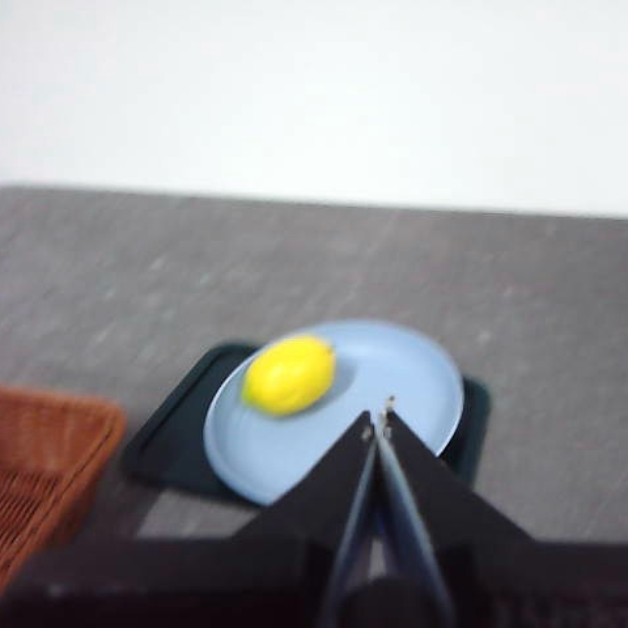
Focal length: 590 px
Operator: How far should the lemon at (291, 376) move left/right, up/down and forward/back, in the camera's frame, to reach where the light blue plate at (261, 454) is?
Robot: Left: 0.022 m, down: 0.059 m, back: 0.005 m.
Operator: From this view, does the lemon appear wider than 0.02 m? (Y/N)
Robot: Y.
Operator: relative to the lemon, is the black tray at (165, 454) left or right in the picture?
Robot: Left.
